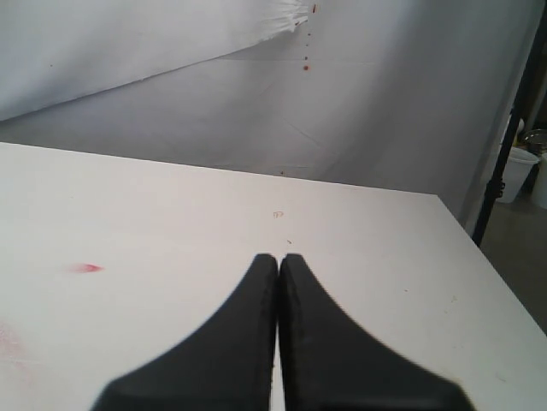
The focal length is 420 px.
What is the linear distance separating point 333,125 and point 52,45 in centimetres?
62.3

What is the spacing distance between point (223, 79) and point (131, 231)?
1.686 ft

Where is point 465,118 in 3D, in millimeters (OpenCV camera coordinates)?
(445, -162, 981)

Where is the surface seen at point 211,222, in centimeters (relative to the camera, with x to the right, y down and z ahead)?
(-8.1, 4.4, 55.3)

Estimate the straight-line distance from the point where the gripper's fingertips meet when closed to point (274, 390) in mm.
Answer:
255

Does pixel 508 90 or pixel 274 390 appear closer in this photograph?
pixel 274 390

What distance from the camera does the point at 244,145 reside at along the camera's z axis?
3.254 feet

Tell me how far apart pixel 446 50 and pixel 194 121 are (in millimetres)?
573

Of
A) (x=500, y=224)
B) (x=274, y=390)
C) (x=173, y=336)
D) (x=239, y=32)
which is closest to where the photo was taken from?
(x=274, y=390)

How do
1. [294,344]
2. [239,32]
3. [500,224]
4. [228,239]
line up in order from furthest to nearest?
1. [500,224]
2. [239,32]
3. [228,239]
4. [294,344]

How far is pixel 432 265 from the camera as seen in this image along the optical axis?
0.53 meters

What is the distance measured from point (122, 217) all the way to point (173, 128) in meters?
0.47

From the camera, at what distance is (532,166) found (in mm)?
2533

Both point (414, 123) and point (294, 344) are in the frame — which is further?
point (414, 123)

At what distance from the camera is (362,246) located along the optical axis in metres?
0.55

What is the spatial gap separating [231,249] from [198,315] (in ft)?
0.38

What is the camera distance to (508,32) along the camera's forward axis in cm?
89.3

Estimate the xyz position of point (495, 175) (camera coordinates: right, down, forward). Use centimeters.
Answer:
(51.5, -2.9, 98.4)

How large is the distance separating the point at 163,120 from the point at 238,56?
22.2 cm

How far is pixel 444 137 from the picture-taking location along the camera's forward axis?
1002 mm

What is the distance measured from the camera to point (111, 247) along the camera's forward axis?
0.48 m

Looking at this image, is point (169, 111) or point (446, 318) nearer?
point (446, 318)

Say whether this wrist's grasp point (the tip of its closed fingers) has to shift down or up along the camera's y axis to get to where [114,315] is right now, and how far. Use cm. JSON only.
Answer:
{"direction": "down", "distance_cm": 8.1}

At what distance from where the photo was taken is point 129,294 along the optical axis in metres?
0.41

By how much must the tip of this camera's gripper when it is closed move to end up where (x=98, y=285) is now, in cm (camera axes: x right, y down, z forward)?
(-17.2, 6.1, 29.6)

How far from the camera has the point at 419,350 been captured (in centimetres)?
39.8

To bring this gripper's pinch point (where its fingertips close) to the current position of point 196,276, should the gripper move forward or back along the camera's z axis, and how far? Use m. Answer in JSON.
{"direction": "forward", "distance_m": 0.329}
